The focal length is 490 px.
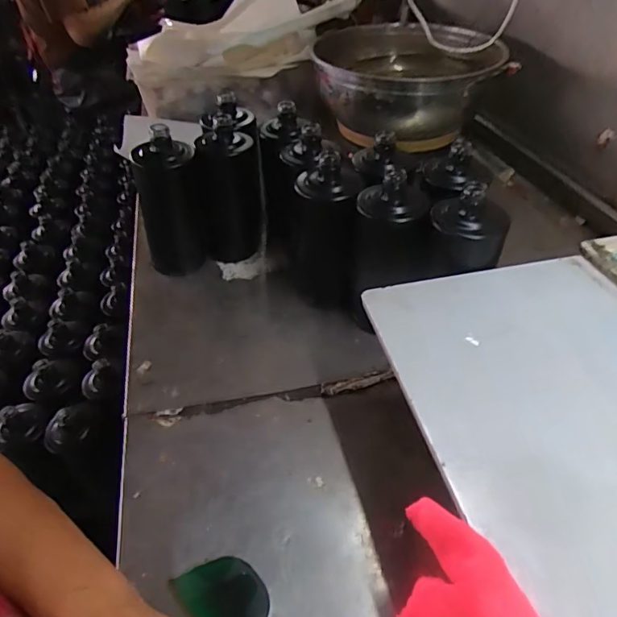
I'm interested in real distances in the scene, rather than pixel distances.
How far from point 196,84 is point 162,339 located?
0.601 meters

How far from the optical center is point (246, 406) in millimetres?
526

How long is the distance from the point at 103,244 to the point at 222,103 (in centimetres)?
46.6

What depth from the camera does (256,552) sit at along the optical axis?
40.6cm

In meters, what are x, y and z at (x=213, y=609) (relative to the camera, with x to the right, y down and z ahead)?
(-0.071, 0.225, 0.364)

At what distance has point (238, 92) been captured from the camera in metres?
0.968

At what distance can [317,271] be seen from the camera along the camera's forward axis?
64.0 centimetres

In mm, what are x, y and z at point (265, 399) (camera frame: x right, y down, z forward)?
(-47, 100, 532)

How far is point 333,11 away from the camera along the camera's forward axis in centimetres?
90.2

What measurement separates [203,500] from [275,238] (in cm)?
33.6

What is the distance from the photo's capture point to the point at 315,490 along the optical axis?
0.449 m

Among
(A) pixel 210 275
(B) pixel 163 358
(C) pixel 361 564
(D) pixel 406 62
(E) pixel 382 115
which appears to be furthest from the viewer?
(D) pixel 406 62

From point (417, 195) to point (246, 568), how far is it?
0.401 metres

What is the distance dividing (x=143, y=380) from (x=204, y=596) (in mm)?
250

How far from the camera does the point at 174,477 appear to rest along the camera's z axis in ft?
1.495

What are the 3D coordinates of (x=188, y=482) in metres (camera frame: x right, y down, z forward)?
(-0.111, 0.161, 0.450)

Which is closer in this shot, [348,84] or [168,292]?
[168,292]

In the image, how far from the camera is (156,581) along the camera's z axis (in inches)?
15.24

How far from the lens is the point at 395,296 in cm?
46.6

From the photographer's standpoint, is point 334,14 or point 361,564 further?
point 334,14

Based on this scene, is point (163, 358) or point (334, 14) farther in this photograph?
point (334, 14)

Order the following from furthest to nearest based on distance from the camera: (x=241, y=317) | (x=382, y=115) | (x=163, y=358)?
(x=382, y=115)
(x=241, y=317)
(x=163, y=358)

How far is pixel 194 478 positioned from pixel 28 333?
0.537 metres
